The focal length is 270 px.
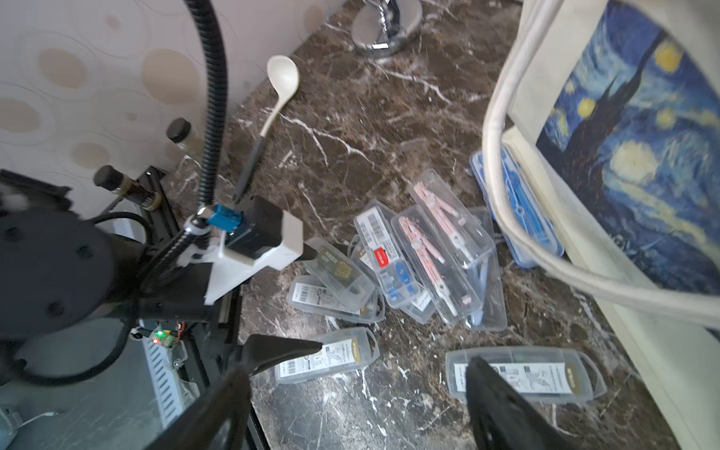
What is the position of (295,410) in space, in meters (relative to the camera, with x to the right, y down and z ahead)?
(-0.083, 0.220, 0.341)

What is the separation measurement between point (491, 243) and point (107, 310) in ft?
1.073

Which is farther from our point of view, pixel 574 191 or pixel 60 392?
pixel 60 392

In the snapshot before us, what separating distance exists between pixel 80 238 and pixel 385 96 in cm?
44.9

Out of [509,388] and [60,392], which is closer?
[509,388]

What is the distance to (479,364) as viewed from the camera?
88 mm

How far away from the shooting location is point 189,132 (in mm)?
461

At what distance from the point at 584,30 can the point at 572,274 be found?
16.7cm

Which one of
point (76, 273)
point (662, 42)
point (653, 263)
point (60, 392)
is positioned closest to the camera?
point (76, 273)

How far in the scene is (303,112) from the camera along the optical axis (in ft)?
1.729

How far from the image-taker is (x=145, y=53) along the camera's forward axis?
49.7 cm

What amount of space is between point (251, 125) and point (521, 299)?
22.06 inches

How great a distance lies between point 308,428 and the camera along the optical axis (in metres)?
0.329

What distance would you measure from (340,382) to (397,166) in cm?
29.4

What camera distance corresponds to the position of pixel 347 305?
33.2 centimetres

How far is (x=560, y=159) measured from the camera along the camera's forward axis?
264 mm

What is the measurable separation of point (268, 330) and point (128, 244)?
0.244 meters

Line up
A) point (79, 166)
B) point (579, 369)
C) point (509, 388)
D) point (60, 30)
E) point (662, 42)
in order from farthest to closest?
point (79, 166) → point (60, 30) → point (579, 369) → point (662, 42) → point (509, 388)

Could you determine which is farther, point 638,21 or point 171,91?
point 171,91

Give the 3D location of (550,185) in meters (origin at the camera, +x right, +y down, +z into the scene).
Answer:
(0.226, -0.044, 0.320)

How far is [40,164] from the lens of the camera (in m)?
0.500

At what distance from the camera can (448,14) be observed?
499 mm

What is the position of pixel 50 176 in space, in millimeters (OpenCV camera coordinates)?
(-618, -90, 520)
